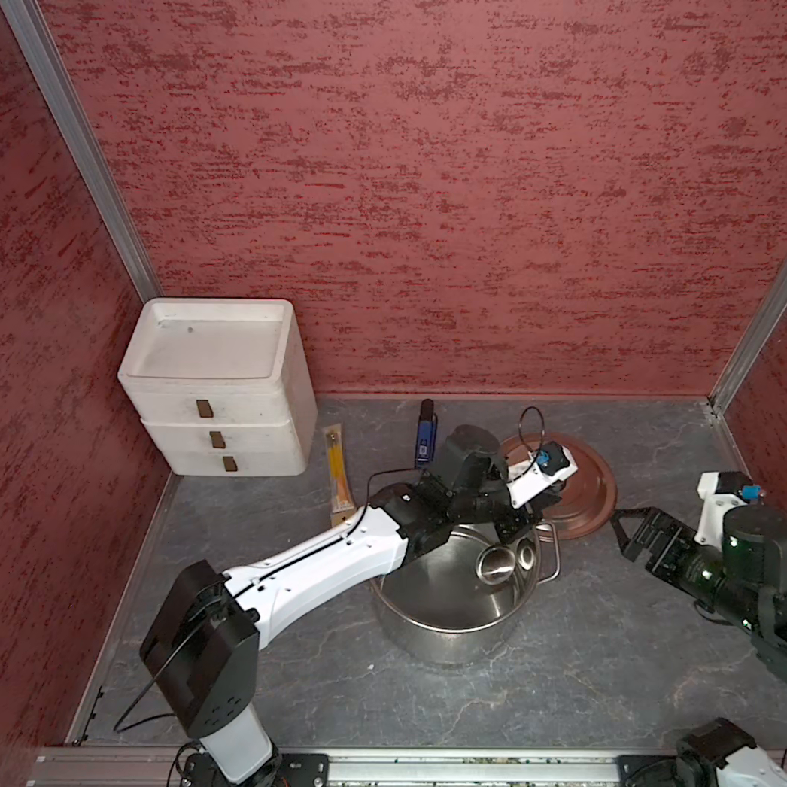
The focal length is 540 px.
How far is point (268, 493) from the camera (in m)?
1.07
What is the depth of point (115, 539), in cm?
95.5
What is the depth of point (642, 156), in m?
0.86
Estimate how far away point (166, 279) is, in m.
1.04
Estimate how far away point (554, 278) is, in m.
1.03
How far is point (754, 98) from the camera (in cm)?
80.1
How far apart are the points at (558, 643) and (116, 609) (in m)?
0.77
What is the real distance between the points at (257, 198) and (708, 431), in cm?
101.1
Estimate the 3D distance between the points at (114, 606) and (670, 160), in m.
1.20
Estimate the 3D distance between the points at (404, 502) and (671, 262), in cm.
73.9
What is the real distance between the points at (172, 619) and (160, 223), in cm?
77.4
